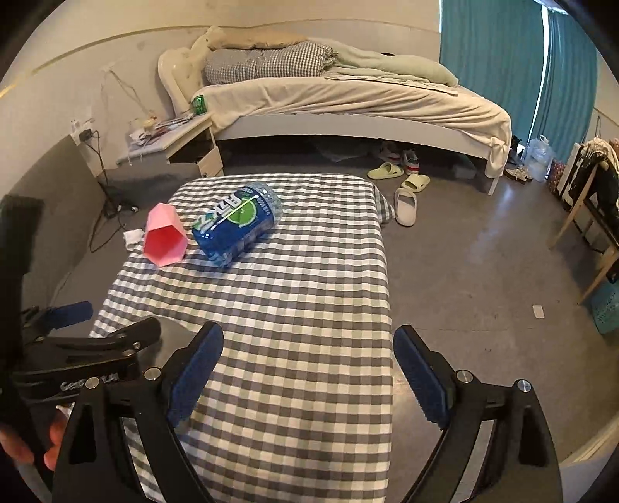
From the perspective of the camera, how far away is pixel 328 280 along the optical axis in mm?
277

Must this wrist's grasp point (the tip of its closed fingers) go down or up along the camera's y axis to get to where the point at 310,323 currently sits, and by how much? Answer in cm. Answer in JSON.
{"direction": "down", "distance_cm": 2.9}

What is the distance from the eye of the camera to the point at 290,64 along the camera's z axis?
1061 mm

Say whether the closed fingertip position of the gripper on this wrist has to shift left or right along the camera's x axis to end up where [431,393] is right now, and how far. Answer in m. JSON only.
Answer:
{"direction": "right", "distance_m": 0.043}

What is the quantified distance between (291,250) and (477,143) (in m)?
1.394

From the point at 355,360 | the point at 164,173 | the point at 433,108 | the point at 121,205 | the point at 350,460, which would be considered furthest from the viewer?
the point at 433,108

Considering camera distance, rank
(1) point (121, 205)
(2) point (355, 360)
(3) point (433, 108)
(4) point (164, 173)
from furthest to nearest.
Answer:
1. (3) point (433, 108)
2. (1) point (121, 205)
3. (4) point (164, 173)
4. (2) point (355, 360)

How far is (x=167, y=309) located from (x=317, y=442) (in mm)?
227

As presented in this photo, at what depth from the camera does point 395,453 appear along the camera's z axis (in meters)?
0.476

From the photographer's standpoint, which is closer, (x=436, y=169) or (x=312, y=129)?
(x=312, y=129)

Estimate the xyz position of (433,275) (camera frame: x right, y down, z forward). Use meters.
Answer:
(0.505, 0.064, 0.878)

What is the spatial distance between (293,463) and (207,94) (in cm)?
162.5

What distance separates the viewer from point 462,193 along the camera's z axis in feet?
4.095

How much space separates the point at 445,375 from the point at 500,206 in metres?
1.689

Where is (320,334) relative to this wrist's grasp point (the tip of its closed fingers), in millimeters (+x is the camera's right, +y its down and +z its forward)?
(10, 39, 103)

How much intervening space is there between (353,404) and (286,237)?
22.7 cm

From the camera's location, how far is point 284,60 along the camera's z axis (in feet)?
3.473

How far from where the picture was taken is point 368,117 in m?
1.095

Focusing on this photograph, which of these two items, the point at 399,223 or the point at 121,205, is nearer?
the point at 121,205

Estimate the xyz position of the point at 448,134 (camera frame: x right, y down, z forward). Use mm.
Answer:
(782, -708, 1037)

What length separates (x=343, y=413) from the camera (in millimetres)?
179

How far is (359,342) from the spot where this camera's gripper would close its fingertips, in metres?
0.116

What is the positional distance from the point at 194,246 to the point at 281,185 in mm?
189

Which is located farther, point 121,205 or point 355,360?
point 121,205

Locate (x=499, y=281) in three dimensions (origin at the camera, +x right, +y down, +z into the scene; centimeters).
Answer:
(85.9, 9.5, 82.6)

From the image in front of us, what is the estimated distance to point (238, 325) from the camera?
0.796ft

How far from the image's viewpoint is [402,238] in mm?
1022
